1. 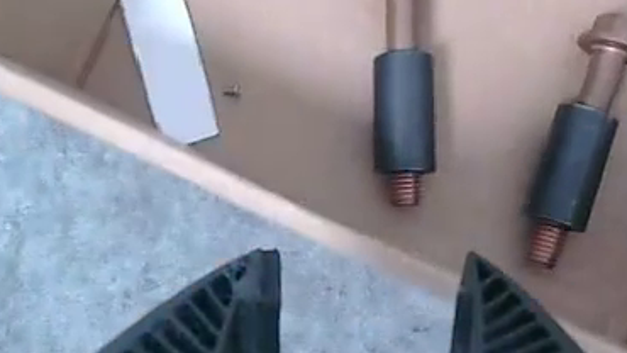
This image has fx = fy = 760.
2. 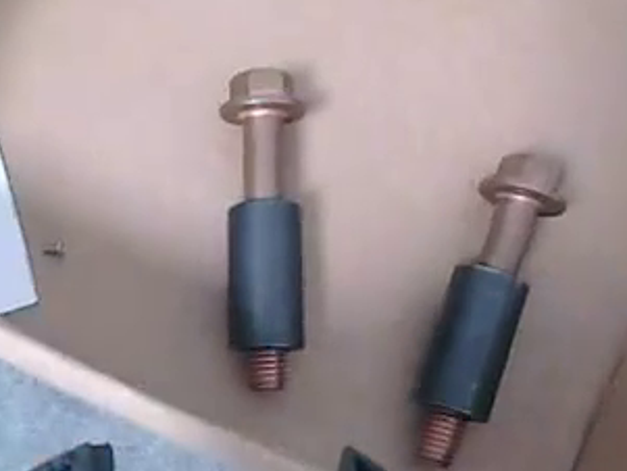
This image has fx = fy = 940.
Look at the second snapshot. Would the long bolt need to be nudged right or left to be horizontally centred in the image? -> left
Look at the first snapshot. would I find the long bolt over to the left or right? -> right
